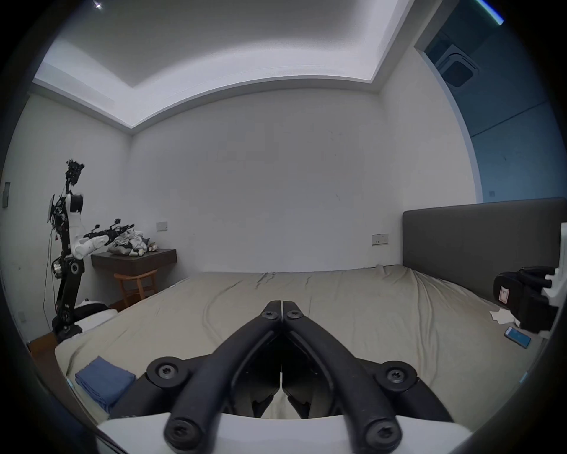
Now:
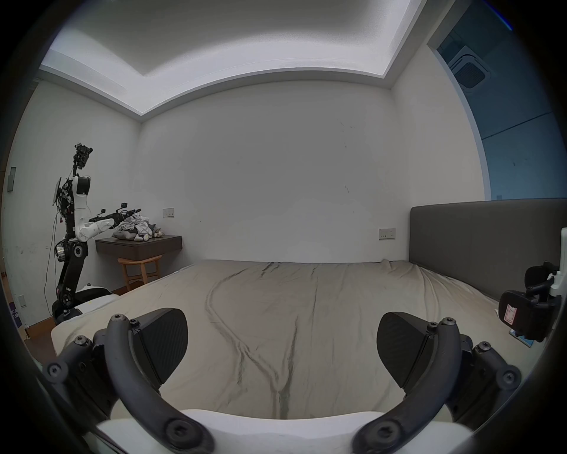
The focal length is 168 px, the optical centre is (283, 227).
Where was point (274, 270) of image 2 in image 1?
[268, 281]
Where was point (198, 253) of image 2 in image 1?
[193, 266]
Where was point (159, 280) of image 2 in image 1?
[156, 296]
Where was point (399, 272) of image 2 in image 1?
[393, 277]
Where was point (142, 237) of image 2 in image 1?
[136, 252]
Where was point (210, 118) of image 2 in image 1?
[199, 130]
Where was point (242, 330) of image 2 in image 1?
hidden
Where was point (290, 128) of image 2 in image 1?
[280, 138]
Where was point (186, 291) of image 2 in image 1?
[183, 306]
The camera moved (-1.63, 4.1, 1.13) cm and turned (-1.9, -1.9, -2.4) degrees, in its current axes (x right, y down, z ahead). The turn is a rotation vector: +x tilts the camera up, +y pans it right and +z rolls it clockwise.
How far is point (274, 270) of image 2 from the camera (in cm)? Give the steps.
In image 1: (268, 281)
Lens distortion: small
Without the rotation = (268, 281) rotated by (1.9, 1.9, 2.4) degrees = (272, 274)
Disparity in y = 274 − 270 = 4 px, too small to triangulate
Estimated depth ≈ 122.0 cm
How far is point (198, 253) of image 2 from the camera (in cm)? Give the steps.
In image 1: (193, 266)
Lens distortion: too large to triangulate
Estimated depth ≈ 152.5 cm
